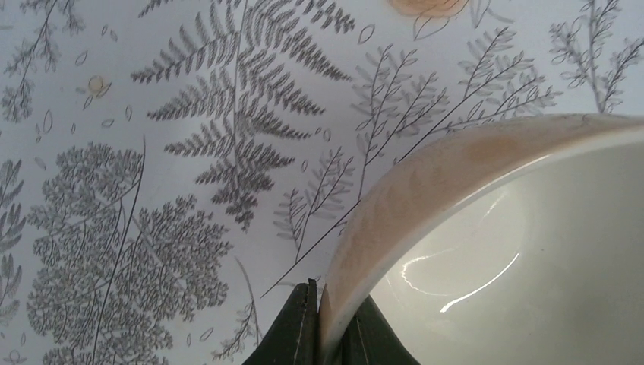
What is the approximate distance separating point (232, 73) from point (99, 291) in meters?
0.13

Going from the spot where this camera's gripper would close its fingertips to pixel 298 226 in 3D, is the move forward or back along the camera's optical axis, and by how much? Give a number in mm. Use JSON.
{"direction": "forward", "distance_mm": 54}

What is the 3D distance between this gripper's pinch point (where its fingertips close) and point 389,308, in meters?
0.04

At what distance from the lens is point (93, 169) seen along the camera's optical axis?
0.522 feet

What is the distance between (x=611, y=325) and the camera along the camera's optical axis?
0.365ft

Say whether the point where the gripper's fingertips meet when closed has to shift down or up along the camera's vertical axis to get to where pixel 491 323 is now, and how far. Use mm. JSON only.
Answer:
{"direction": "down", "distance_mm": 19}

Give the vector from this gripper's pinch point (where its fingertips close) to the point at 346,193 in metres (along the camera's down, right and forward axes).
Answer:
(-0.029, 0.008, 0.051)

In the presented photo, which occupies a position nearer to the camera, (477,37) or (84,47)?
(477,37)

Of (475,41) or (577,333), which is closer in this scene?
(577,333)

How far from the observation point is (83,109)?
6.22 inches

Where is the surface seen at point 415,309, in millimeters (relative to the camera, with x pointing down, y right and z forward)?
(49, 35, 124)

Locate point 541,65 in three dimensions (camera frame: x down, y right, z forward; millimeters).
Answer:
(-47, 90, 134)

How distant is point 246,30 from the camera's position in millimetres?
147

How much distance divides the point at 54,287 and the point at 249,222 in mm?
109

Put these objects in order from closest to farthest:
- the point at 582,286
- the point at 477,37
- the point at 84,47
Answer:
1. the point at 582,286
2. the point at 477,37
3. the point at 84,47

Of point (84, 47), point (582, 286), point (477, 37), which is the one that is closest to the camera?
point (582, 286)

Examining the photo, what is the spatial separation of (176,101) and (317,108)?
66 mm

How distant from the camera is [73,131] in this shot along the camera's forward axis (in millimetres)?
159

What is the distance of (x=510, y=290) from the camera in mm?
122

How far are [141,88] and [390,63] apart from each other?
0.379 ft

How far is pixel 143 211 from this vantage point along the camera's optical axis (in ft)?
0.52

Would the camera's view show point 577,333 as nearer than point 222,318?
Yes

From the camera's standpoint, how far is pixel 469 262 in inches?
4.85

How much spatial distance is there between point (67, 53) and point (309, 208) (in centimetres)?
13.9

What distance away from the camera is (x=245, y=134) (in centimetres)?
15.0

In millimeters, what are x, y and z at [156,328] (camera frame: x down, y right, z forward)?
(72, -82, 160)

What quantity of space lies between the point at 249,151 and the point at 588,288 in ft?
0.46
